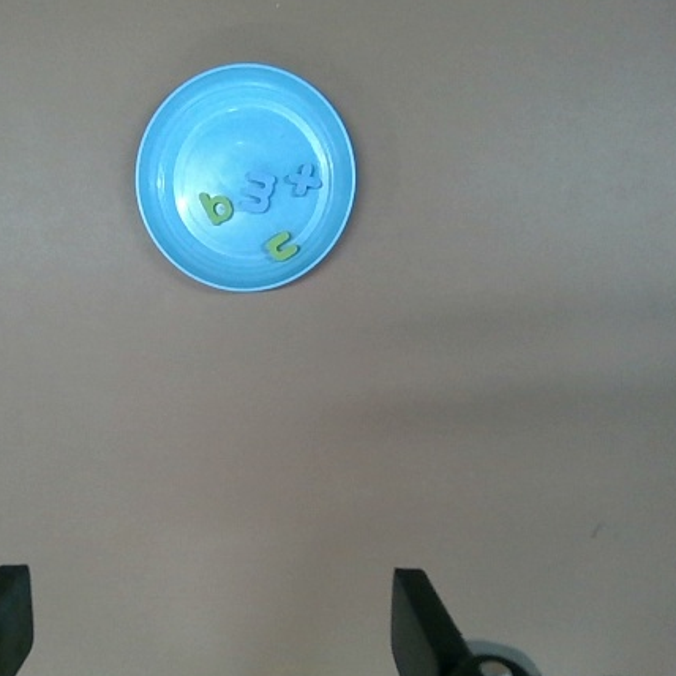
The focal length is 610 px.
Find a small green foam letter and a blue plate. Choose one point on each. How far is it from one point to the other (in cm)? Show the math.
Small green foam letter: at (218, 207), depth ≈ 57.6 cm
Blue plate: at (247, 174), depth ≈ 57.0 cm
Offset in the image plane ≈ 4.0 cm
Depth offset = 57.6 - 57.0 = 0.6 cm
Distance = √(offset in the image plane² + depth offset²) = √(4.0² + 0.6²) = 4.0 cm
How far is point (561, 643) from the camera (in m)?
0.651
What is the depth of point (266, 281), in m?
0.574
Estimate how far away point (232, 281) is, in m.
0.575
